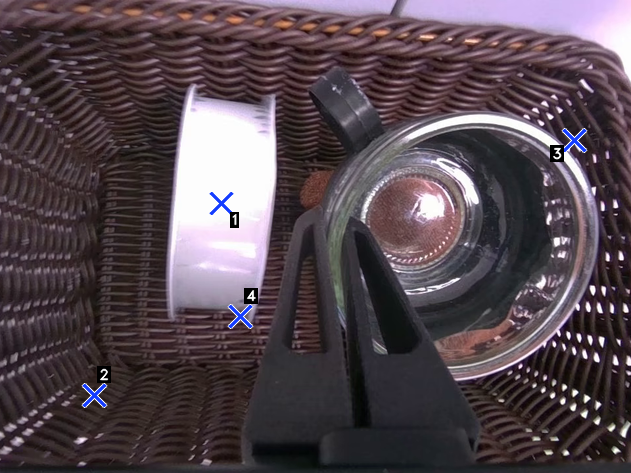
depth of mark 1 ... 6.3 inches
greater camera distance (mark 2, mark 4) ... mark 4
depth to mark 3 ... 8.5 inches
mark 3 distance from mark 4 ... 7.9 inches
